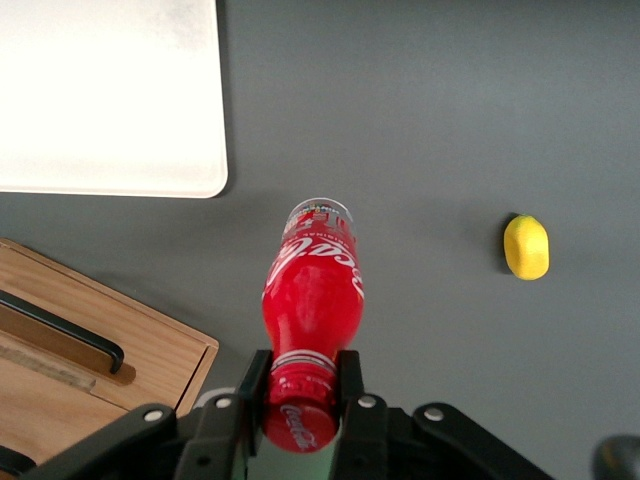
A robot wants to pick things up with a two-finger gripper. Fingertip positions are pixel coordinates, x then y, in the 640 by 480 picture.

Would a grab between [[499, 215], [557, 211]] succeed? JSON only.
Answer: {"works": false, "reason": "slips"}

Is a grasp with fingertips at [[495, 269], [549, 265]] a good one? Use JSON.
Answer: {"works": true}

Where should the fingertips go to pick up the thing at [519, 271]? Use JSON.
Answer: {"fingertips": [[491, 261], [555, 231]]}

